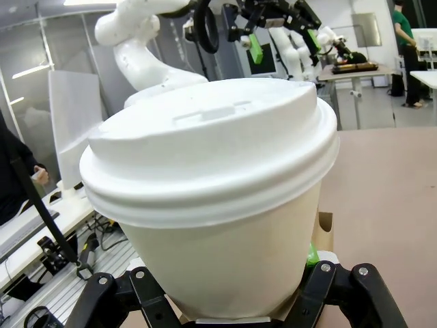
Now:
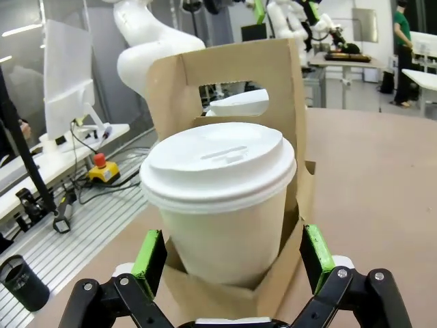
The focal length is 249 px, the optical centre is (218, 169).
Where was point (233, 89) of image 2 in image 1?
hidden
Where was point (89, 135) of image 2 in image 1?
hidden
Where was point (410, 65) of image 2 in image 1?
[417, 65]
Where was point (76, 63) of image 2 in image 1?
[84, 109]
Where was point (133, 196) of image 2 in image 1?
hidden
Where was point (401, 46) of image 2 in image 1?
[405, 46]
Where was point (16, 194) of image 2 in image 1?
[38, 242]
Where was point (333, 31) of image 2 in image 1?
[337, 43]
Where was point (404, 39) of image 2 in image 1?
[407, 38]
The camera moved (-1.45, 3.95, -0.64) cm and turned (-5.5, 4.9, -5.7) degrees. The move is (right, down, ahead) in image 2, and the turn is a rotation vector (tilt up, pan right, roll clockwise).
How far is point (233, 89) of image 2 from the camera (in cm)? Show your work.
Same point in image 1: hidden, so can't triangulate
Estimated depth ≈ 223.1 cm
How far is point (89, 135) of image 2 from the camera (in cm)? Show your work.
Same point in image 1: hidden, so can't triangulate
Estimated depth ≈ 92.5 cm
